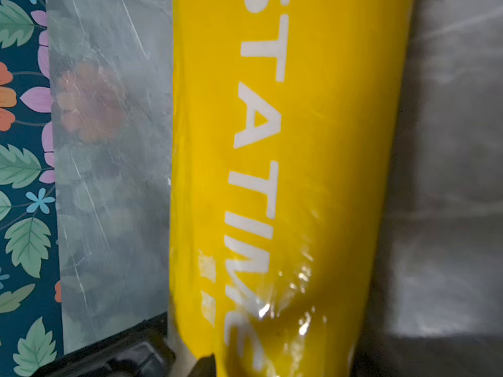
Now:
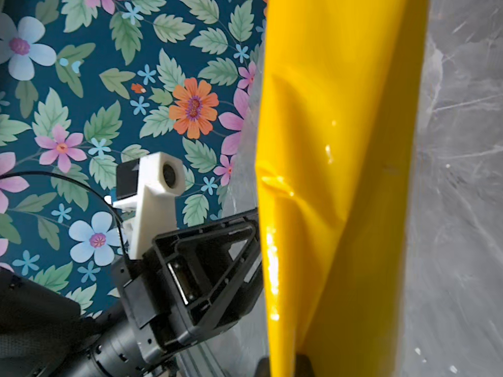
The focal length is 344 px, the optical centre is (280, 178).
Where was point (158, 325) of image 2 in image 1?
moved
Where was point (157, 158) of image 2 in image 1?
moved
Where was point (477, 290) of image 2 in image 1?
out of view
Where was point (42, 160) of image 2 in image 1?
out of view
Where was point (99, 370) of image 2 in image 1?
out of view
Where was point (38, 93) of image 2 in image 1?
out of view
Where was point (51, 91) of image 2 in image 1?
out of view
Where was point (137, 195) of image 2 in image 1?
moved
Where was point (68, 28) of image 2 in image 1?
out of view
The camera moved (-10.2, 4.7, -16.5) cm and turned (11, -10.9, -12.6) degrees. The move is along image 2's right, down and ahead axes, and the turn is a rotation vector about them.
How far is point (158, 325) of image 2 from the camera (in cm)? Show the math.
Match in image 1: it moved, so can't triangulate
Depth by eye ≈ 20.8 cm
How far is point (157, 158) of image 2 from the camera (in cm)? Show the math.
Match in image 1: it moved, so can't triangulate
Depth by eye ≈ 27.5 cm
